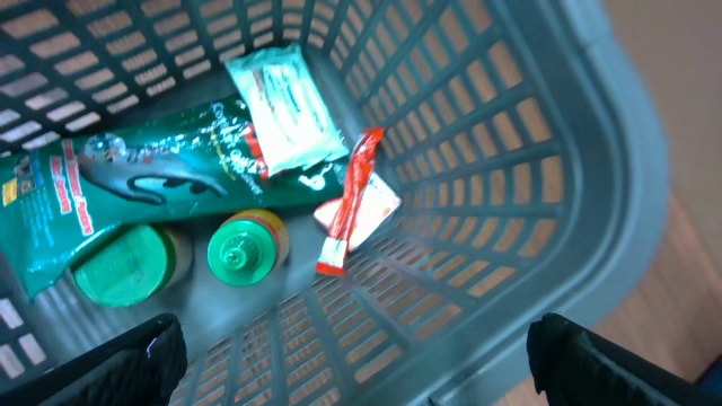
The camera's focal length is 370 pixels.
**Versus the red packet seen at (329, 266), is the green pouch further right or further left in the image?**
Left

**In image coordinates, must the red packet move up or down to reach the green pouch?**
Up

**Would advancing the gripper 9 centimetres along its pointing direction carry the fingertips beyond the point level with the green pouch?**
No

